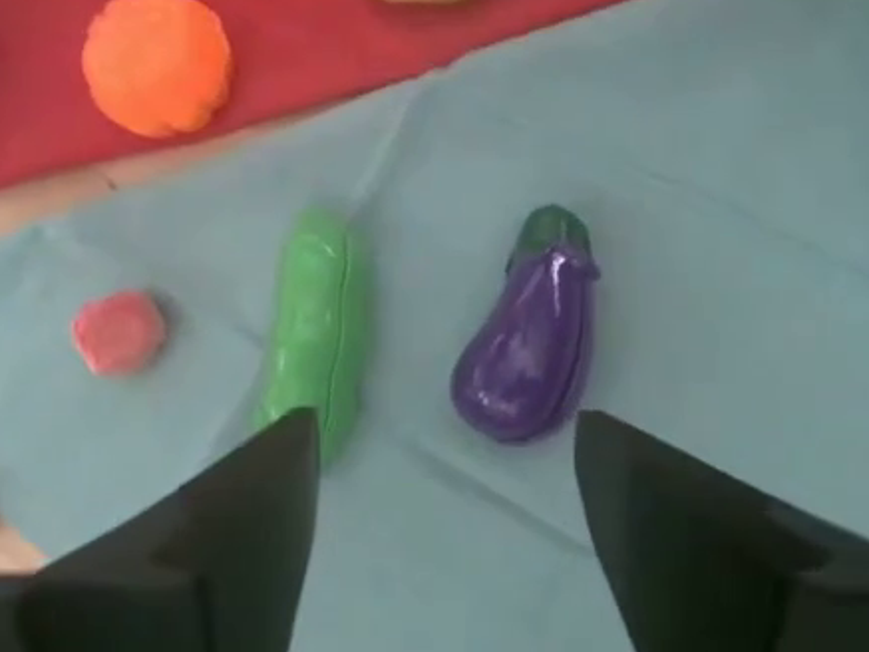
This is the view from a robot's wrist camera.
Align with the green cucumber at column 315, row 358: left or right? Left.
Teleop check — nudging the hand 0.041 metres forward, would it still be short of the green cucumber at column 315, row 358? yep
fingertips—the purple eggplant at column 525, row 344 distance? Around 8.0 centimetres, I'd say.
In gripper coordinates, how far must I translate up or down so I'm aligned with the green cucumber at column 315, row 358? It's 2.5 centimetres down in the gripper's frame.
